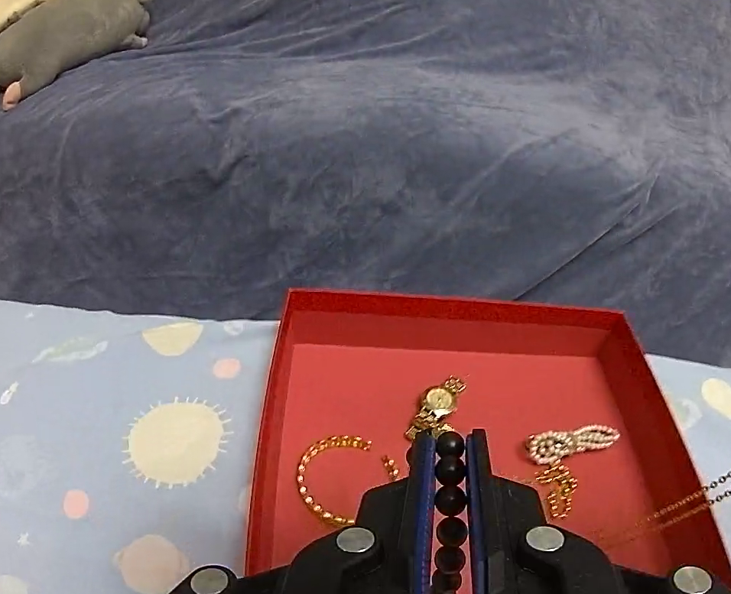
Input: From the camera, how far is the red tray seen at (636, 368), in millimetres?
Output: About 281mm from the camera.
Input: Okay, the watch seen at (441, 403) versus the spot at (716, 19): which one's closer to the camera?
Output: The watch seen at (441, 403) is closest.
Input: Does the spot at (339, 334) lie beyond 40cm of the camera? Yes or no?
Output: No.
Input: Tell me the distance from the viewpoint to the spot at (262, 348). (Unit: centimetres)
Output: Roughly 32.7cm from the viewpoint.
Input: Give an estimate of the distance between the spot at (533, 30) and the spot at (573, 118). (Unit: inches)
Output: approx 11.9in
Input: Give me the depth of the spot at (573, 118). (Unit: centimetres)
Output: Roughly 77.7cm.
